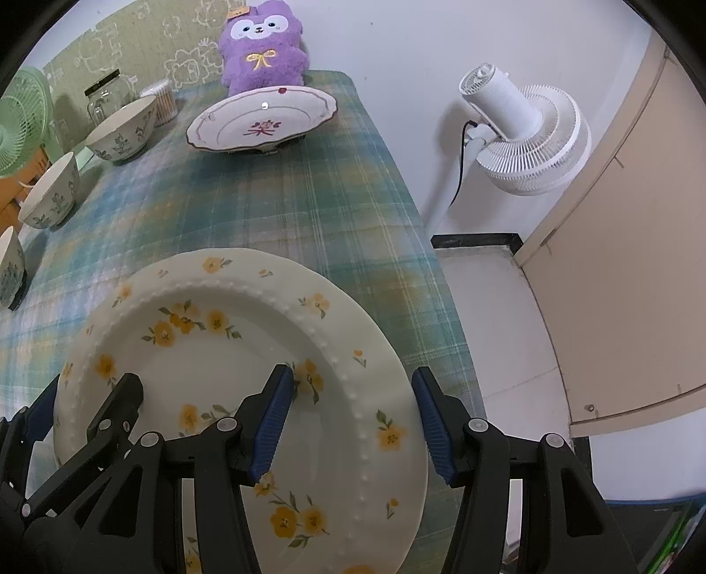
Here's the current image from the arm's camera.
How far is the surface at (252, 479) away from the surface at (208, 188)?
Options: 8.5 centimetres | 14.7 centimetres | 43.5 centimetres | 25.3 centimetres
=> 25.3 centimetres
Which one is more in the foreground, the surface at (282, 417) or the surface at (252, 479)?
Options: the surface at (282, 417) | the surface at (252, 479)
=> the surface at (252, 479)
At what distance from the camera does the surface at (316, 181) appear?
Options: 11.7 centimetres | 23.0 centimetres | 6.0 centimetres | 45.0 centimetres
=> 23.0 centimetres
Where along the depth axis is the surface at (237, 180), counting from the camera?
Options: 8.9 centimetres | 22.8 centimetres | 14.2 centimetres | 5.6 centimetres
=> 22.8 centimetres
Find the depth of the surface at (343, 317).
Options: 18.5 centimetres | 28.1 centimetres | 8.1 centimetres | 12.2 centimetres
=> 12.2 centimetres
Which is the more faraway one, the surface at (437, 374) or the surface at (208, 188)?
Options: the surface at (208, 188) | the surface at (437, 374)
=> the surface at (208, 188)
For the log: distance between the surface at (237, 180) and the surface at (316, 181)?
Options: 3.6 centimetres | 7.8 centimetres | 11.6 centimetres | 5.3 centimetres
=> 7.8 centimetres
